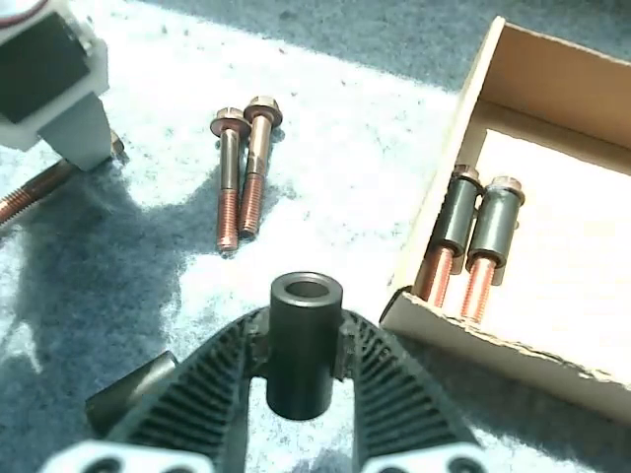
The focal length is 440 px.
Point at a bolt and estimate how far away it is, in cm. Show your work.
Position in the image: (263, 113)
Opposite edges: (258, 230), (264, 96)
Apparent size = sqrt((264 - 258)^2 + (230 - 96)^2) = 134 px
True size: about 7.0 cm
Depth = focal length * true size / apparent size = 440 * 7.0 / 134 = 23.0 cm
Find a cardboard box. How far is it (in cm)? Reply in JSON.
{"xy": [542, 118], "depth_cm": 25.3}
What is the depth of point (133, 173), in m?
0.22
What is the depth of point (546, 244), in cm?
21.9
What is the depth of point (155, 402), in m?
0.09
